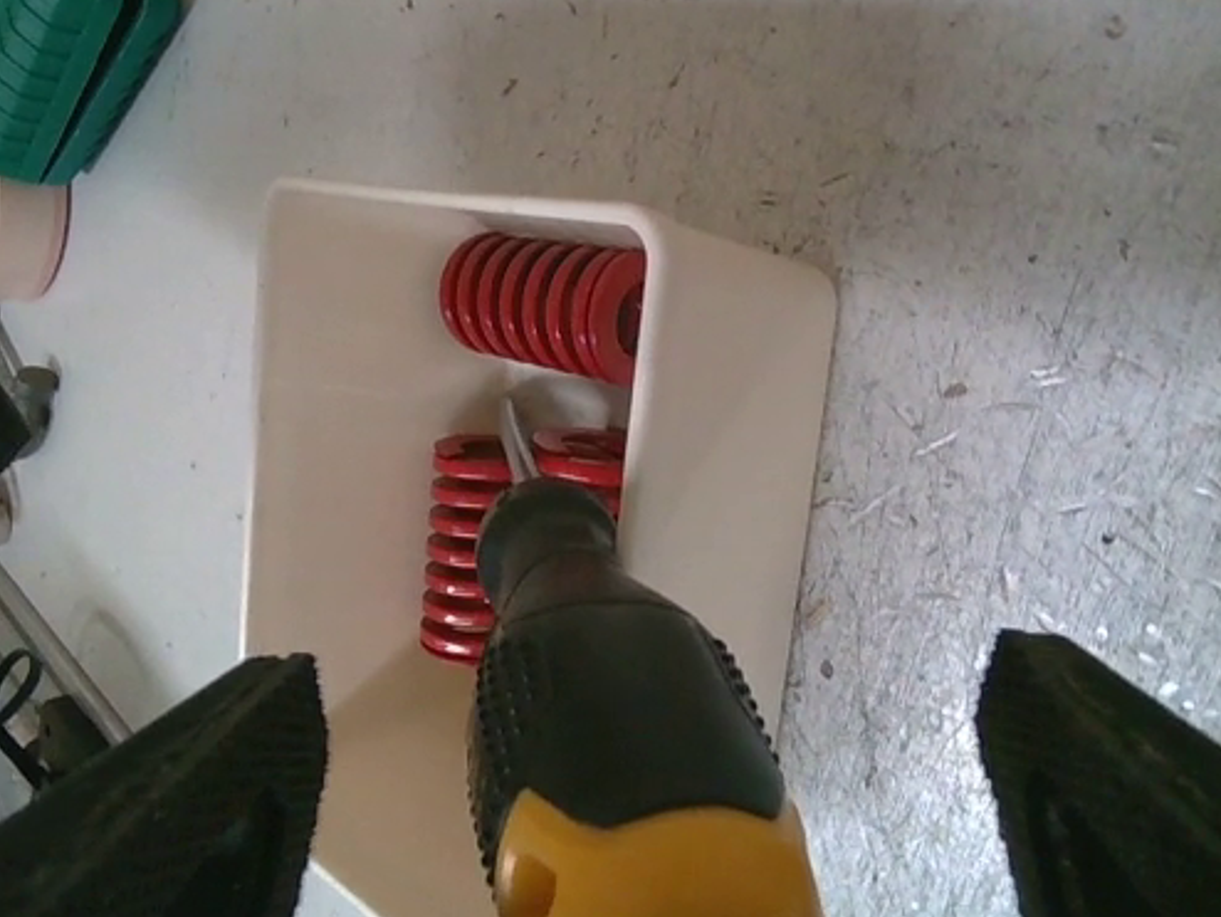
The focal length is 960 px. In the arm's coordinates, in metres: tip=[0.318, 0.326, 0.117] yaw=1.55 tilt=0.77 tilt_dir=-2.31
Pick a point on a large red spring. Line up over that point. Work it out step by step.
Large red spring: at (547, 302)
Spot straight below the gripper: (634, 690)
Offset right in the image ≈ -0.088 m
Offset up in the image ≈ 0.046 m
Image right, in the arm's axes = (cos(yaw), sin(yaw)) = (cos(1.55), sin(1.55)) = (0.021, 1.000)
Image up, in the arm's axes = (-sin(yaw), cos(yaw)) = (-1.000, 0.021)
Move = offset right * image right + offset up * image up = -0.088 * (0.021, 1.000) + 0.046 * (-1.000, 0.021) = (-0.048, -0.087) m
Goal = tip + move = (0.318, 0.326) + (-0.048, -0.087) = (0.270, 0.239) m
Distance to move = sqrt((-0.048)^2 + (-0.087)^2) = 0.099 m
Already lined up (within 0.02 m)? 0.099 >= 0.02, so no
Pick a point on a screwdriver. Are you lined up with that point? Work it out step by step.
Screwdriver: at (636, 819)
Spot straight below the gripper: (634, 690)
Offset right in the image ≈ 0.013 m
Offset up in the image ≈ -0.004 m
Image right, in the arm's axes = (cos(yaw), sin(yaw)) = (cos(1.55), sin(1.55)) = (0.021, 1.000)
Image up, in the arm's axes = (-sin(yaw), cos(yaw)) = (-1.000, 0.021)
Move = offset right * image right + offset up * image up = 0.013 * (0.021, 1.000) + (-0.004) * (-1.000, 0.021) = (0.004, 0.013) m
Goal = tip + move = (0.318, 0.326) + (0.004, 0.013) = (0.322, 0.339) m
Distance to move = sqrt(0.004^2 + 0.013^2) = 0.014 m
Lined up (within 0.02 m)? 0.014 < 0.02, so yes
